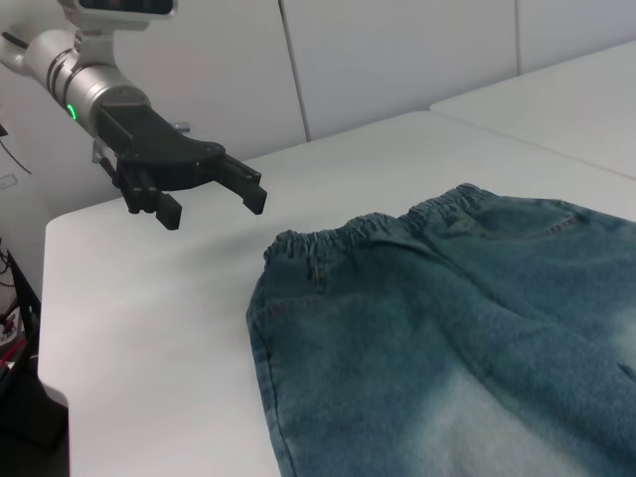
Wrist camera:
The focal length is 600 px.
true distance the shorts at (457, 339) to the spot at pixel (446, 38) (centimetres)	64
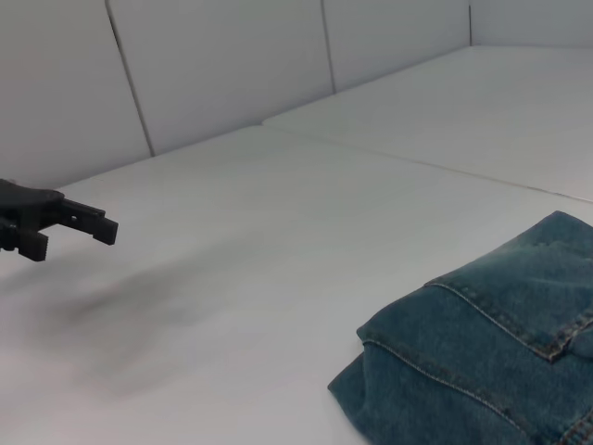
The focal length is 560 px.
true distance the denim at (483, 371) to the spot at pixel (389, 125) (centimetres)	61
